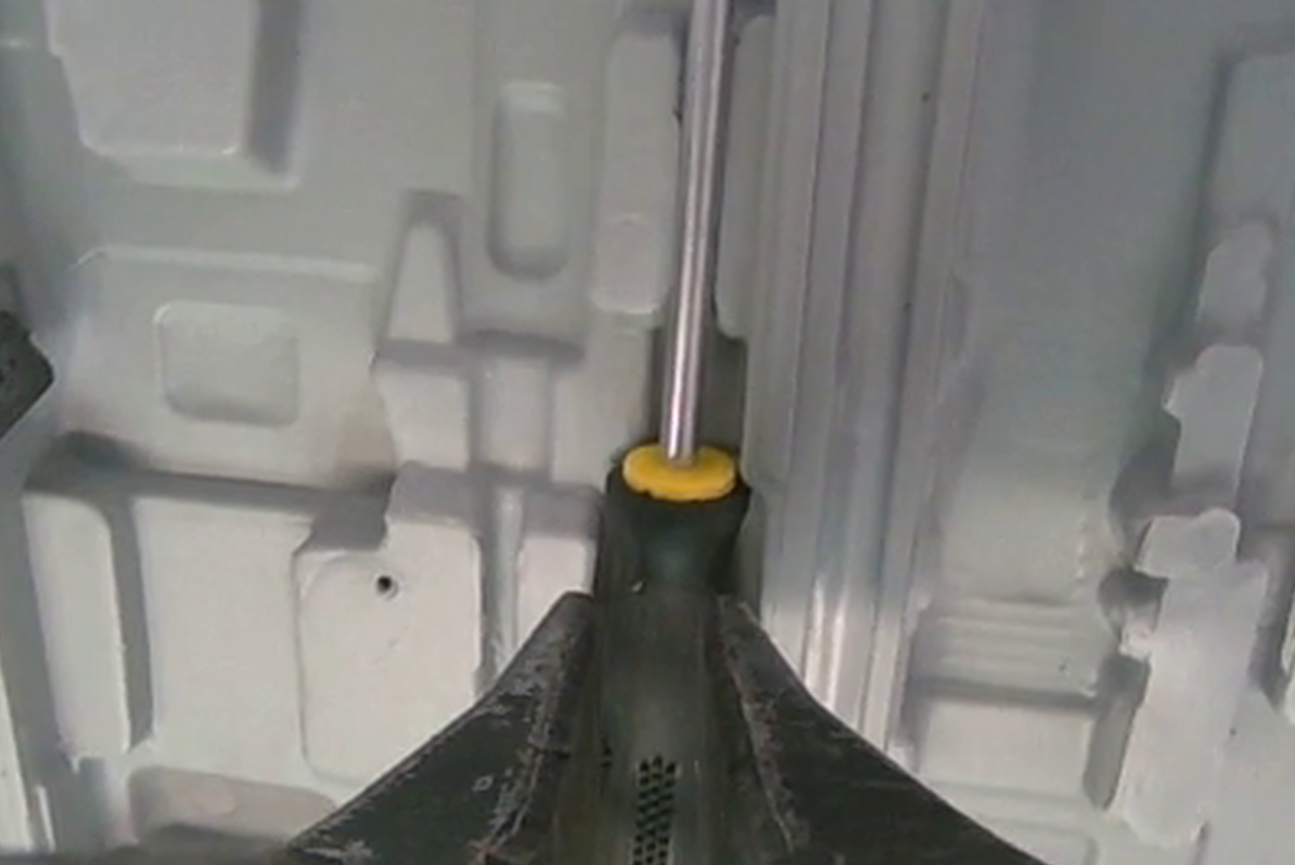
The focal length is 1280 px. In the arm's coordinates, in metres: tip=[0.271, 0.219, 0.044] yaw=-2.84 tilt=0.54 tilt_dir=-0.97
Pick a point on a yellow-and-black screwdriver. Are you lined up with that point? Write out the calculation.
Yellow-and-black screwdriver: at (676, 497)
Going straight down, the gripper lands at: (650, 607)
Gap right in the image ≈ 0.003 m
Gap up in the image ≈ 0.014 m
Image right, in the arm's axes = (cos(yaw), sin(yaw)) = (cos(-2.84), sin(-2.84)) = (-0.955, -0.297)
Image up, in the arm's axes = (-sin(yaw), cos(yaw)) = (0.297, -0.955)
Move = gap right · image right + gap up · image up = 0.003 · (-0.955, -0.297) + 0.014 · (0.297, -0.955) = (0.001, -0.014) m
Goal = tip + move = (0.271, 0.219) + (0.001, -0.014) = (0.272, 0.205) m
Distance to move = √(0.001² + (-0.014)²) = 0.014 m
Lined up (within 0.02 m)? 0.014 < 0.02, so yes
